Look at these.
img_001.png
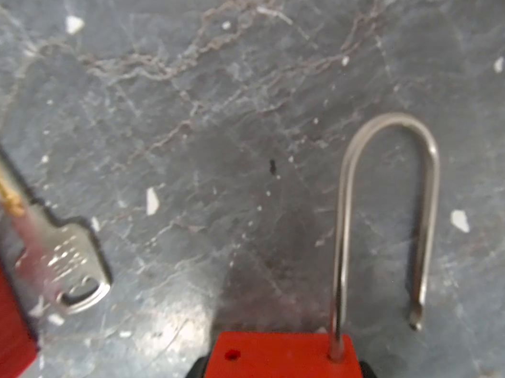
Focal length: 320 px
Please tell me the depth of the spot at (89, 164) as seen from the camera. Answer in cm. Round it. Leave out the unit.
9
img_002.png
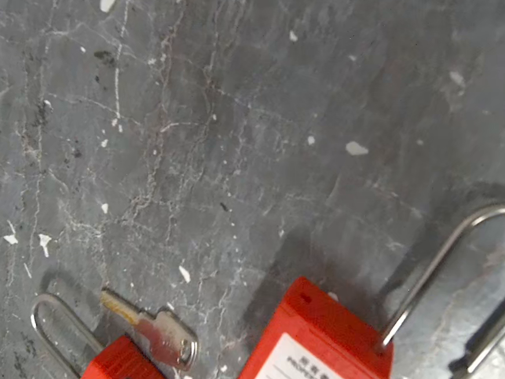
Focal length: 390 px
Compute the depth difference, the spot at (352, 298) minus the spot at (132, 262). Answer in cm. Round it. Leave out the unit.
-4
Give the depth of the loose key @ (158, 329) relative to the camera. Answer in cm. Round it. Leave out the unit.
17
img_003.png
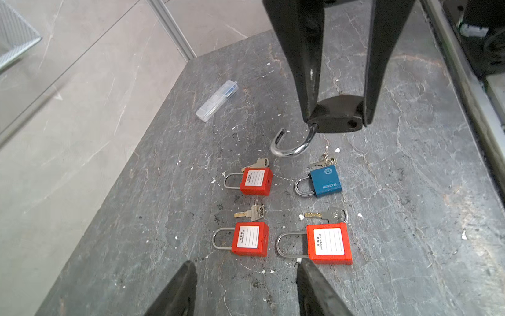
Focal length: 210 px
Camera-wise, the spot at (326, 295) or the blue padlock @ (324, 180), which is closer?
spot at (326, 295)
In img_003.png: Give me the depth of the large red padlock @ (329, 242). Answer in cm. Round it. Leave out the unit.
24
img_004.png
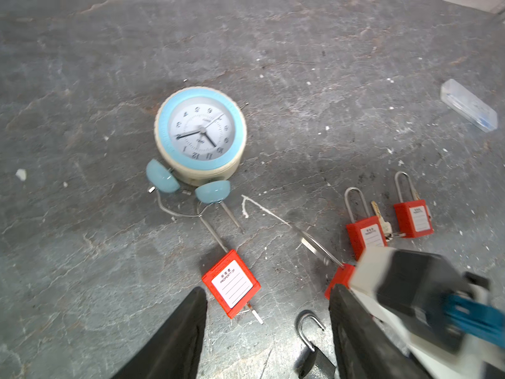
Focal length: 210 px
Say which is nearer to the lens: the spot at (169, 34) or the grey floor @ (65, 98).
grey floor @ (65, 98)
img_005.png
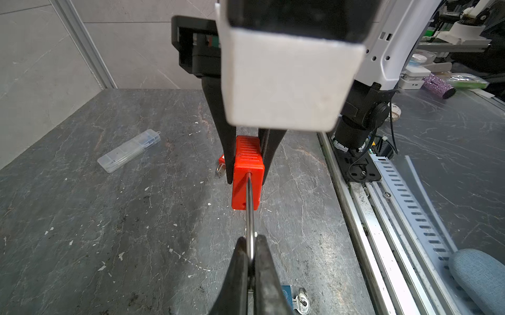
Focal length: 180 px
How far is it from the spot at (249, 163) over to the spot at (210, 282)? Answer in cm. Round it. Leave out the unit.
21
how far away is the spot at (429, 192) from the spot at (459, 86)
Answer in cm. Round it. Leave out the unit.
53
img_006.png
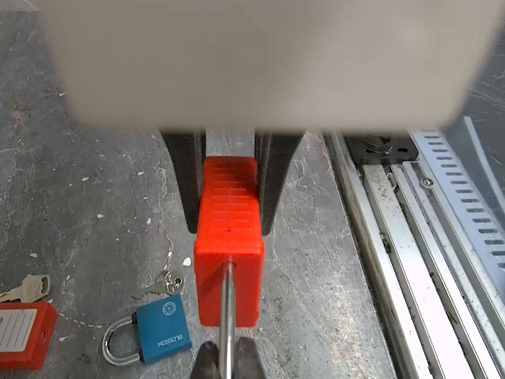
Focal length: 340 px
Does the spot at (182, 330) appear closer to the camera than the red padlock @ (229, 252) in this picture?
No.
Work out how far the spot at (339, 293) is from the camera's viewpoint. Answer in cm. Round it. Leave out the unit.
29
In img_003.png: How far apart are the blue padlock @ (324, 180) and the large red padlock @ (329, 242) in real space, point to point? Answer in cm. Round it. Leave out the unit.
8
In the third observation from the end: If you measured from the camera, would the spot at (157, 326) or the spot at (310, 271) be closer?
spot at (157, 326)
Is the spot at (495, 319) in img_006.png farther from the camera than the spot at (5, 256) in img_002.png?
Yes.
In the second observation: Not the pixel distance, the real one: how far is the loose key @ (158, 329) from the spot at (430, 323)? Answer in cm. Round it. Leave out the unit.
11
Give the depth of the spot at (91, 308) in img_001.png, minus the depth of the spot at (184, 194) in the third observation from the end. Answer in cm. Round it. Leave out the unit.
-13
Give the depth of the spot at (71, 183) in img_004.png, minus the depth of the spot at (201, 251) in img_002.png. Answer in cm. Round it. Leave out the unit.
6
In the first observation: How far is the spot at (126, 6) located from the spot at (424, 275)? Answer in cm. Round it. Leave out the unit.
10
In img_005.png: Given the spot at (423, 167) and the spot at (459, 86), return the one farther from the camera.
spot at (459, 86)
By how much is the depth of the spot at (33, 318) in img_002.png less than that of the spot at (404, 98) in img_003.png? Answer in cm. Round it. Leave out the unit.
11
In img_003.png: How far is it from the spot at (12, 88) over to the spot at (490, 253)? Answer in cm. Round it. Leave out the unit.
76
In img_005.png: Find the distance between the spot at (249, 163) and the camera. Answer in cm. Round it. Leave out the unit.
12
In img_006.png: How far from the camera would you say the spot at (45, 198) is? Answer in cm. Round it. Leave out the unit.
33
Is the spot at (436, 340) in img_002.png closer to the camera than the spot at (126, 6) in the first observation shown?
No.
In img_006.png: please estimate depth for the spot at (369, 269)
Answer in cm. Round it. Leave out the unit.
31
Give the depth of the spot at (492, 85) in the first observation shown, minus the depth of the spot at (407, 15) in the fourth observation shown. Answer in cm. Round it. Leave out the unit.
-32
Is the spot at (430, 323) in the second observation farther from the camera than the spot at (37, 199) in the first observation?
Yes.
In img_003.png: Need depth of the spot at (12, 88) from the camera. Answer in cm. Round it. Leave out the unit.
40
